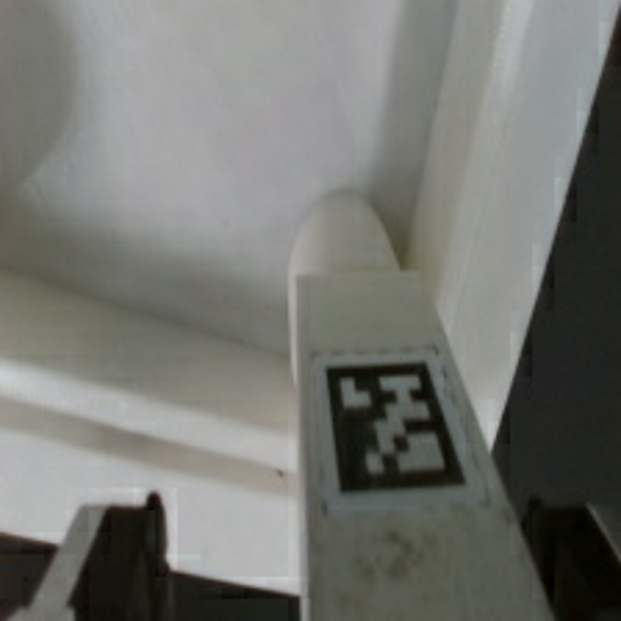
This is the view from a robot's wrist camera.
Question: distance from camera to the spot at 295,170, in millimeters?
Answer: about 129mm

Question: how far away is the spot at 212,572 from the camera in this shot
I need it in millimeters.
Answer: about 130mm

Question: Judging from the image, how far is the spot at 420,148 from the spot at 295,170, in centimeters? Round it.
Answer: about 4cm

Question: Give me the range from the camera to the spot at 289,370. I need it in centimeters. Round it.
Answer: about 14cm

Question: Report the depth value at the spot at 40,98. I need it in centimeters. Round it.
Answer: about 12cm

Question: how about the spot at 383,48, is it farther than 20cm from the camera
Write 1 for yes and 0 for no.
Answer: 0

